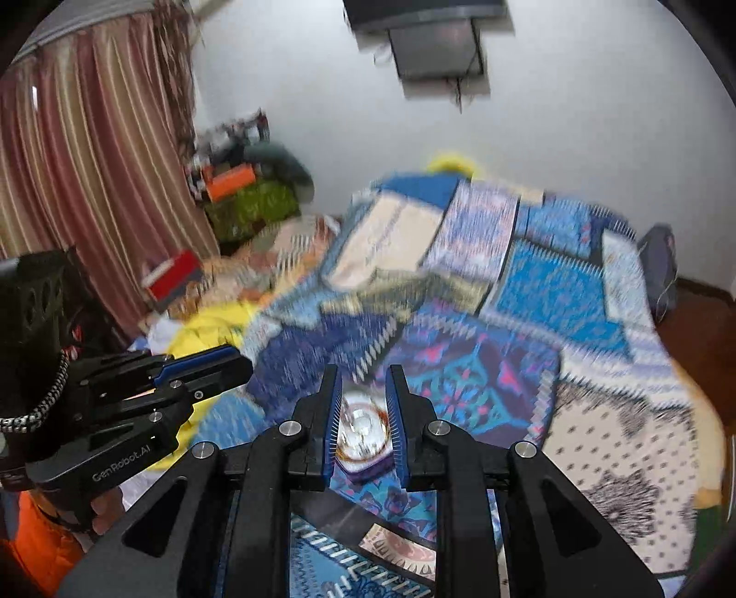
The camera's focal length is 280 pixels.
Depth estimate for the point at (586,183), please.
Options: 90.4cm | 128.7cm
90.4cm
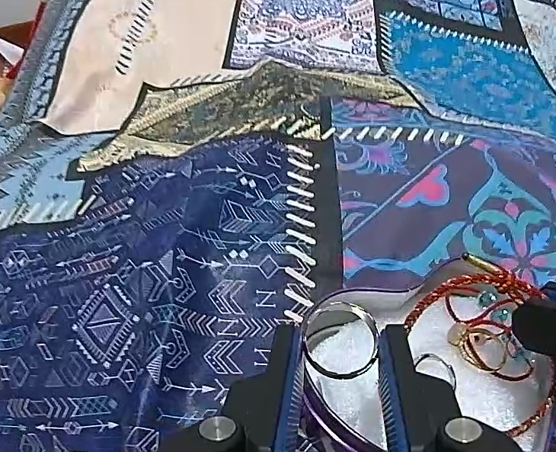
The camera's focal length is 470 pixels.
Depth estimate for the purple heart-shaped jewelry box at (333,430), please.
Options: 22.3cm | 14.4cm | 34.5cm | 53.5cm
14.4cm
